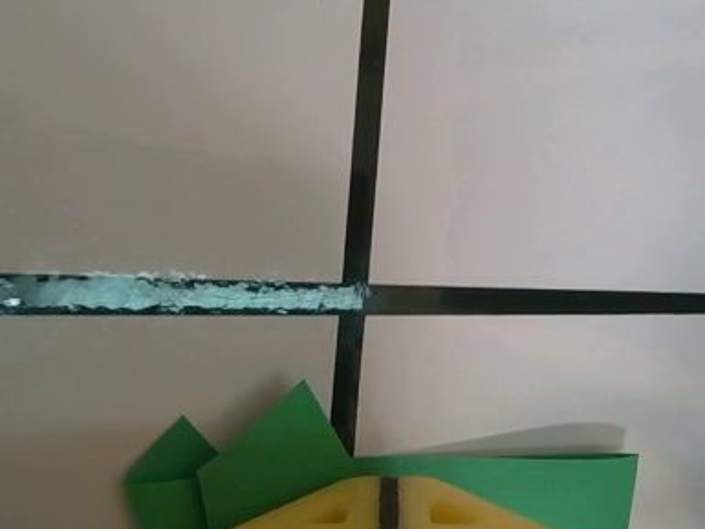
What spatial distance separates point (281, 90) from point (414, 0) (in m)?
0.02

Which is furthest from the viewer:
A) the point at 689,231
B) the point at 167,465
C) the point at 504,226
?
the point at 689,231

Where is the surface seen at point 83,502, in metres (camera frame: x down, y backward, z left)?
(0.025, -0.076, 0.028)

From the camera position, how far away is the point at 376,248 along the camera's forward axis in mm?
93

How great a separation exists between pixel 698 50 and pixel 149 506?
117 mm

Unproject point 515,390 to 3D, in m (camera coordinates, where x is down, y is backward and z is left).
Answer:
(0.019, -0.109, -0.025)

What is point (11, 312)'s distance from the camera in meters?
0.07

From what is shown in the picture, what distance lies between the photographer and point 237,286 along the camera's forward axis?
0.08 metres

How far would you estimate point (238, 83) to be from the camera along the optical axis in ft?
0.27

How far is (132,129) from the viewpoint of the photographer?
0.247 ft

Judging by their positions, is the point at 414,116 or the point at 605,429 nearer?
the point at 414,116

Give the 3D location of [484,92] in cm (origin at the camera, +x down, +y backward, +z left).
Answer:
(-2.4, -10.1, -1.9)

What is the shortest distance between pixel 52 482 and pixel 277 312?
0.03m

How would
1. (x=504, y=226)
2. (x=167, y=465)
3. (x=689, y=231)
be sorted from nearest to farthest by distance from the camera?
(x=167, y=465), (x=504, y=226), (x=689, y=231)

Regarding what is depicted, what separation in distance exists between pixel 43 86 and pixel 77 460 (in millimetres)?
38

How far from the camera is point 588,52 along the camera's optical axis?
0.367 ft

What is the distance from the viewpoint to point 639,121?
0.12 meters

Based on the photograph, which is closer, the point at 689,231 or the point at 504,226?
the point at 504,226

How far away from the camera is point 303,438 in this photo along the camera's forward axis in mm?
88

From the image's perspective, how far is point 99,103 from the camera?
2.89 inches

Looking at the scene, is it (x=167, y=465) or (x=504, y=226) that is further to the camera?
(x=504, y=226)

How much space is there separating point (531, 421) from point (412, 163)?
0.05 m
